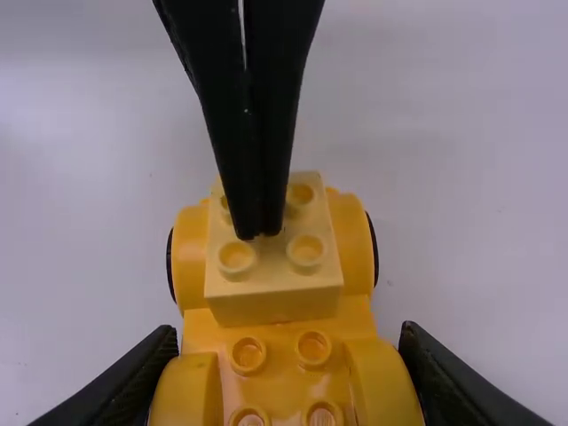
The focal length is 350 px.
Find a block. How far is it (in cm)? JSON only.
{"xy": [285, 277], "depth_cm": 7.6}
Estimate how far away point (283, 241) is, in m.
0.080
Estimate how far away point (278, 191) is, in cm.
7.3
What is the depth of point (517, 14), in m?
0.227
